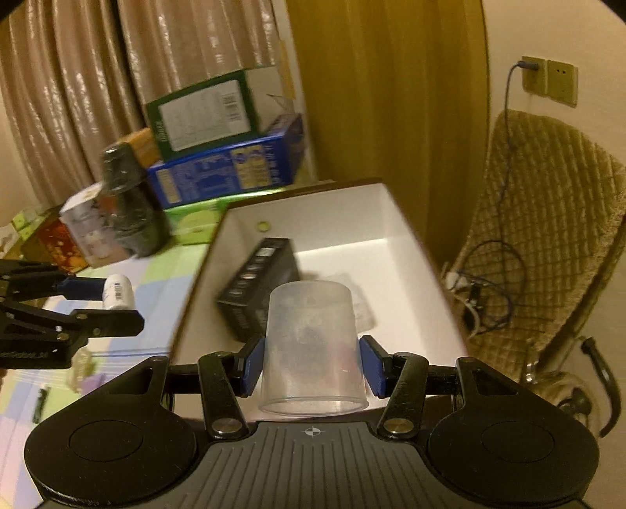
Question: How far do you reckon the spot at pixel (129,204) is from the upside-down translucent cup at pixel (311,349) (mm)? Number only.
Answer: 568

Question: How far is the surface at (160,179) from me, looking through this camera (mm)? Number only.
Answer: 490

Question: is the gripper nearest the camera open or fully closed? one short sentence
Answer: It's partly open, with its fingers apart on either side of a cup.

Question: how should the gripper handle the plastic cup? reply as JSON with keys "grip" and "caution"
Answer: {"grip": "light pinch on opposite sides", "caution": "thin plastic may buckle if squeezed hard"}

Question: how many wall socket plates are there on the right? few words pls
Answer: two plates

